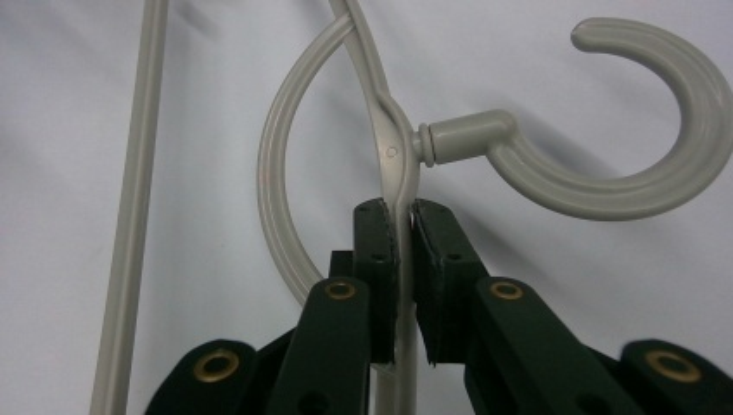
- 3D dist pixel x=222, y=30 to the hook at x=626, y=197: 181 mm
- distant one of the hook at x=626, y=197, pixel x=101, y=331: Pixel x=101, y=331
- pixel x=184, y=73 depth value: 175 mm
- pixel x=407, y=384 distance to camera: 86 mm
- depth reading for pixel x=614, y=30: 96 mm
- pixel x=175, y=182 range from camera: 158 mm
